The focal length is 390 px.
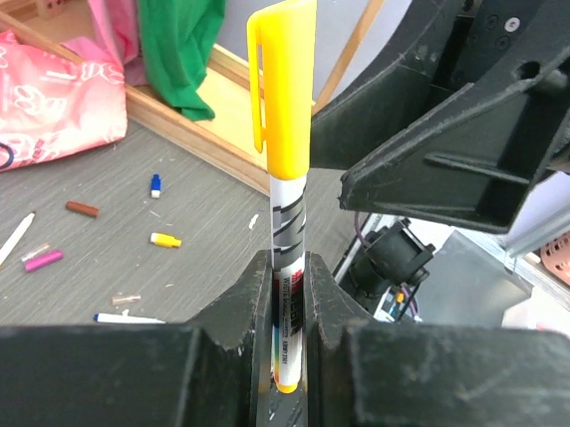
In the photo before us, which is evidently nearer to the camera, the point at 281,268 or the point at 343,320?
the point at 343,320

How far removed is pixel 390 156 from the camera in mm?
135

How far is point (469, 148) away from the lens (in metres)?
0.151

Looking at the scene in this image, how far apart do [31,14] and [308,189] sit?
0.584 metres

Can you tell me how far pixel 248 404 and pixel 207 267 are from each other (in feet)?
1.664

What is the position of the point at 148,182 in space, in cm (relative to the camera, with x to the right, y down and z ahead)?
(-20.9, -4.7, 60.2)

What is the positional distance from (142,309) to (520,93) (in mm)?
469

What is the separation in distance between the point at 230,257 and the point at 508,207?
458 mm

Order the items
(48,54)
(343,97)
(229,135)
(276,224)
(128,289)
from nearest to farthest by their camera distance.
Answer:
(276,224)
(343,97)
(128,289)
(48,54)
(229,135)

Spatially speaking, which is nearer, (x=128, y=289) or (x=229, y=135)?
(x=128, y=289)

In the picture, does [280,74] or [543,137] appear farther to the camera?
[543,137]

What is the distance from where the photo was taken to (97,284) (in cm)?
49.1

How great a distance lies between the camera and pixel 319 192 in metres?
0.722

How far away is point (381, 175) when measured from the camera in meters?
0.136

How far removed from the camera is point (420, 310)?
25.53 inches

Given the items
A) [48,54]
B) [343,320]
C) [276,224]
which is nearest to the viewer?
[343,320]

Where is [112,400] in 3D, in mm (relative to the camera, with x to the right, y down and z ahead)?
(-13, 15, 30)

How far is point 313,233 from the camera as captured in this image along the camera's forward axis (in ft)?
2.174

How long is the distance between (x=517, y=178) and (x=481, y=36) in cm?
7.3

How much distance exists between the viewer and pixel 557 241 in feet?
2.657

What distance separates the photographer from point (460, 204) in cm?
16.5

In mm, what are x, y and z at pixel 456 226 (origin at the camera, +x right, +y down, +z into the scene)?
(70, 5, 158)
